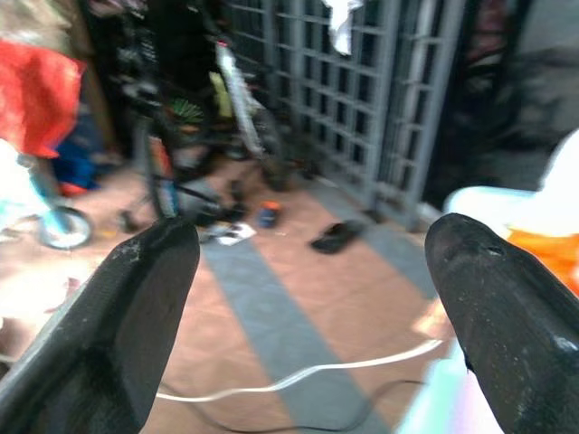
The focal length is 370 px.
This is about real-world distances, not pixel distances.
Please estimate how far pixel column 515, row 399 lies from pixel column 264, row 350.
About 0.971 metres, straight-line.
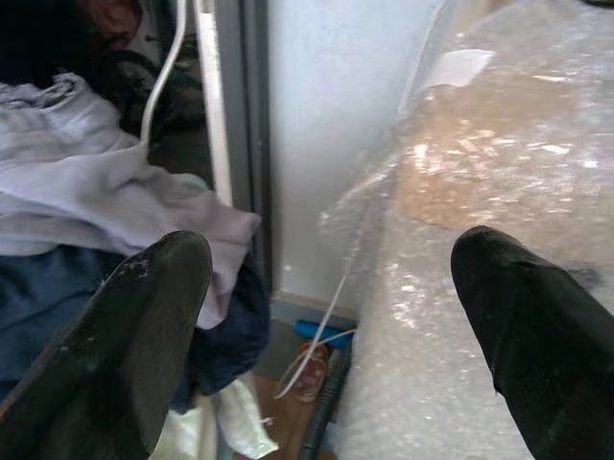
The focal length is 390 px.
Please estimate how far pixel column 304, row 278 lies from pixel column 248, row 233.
About 0.664 metres, straight-line.
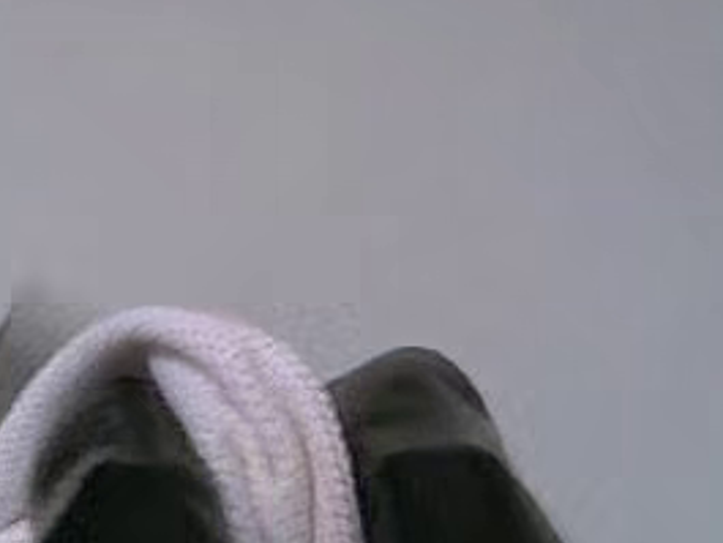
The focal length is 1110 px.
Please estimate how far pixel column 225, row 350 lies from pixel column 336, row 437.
About 0.012 metres, straight-line.
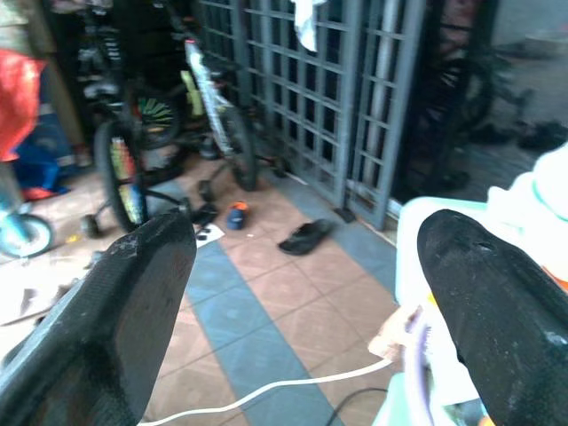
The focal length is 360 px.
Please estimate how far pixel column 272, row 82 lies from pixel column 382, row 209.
About 0.709 metres, straight-line.
